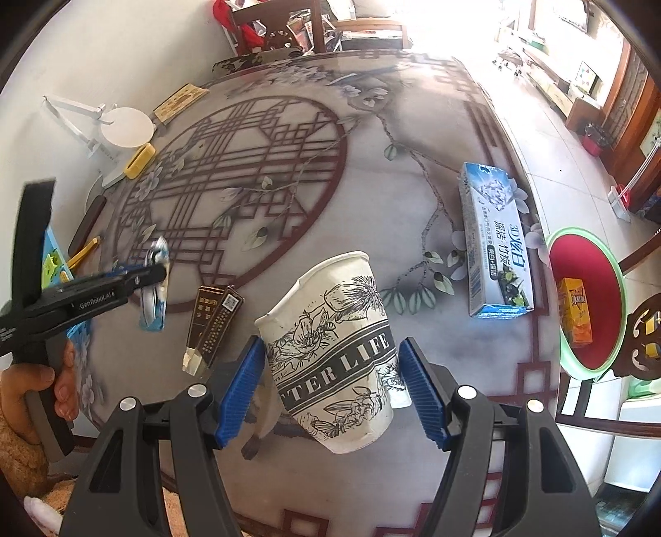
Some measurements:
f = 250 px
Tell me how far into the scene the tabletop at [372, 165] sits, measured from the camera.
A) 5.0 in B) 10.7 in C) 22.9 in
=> B)
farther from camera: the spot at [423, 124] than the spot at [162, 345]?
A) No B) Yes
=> B)
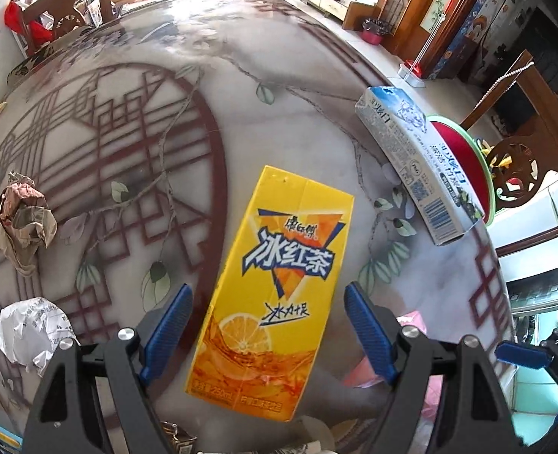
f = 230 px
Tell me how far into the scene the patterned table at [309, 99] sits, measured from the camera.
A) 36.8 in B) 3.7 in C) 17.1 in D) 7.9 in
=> D)
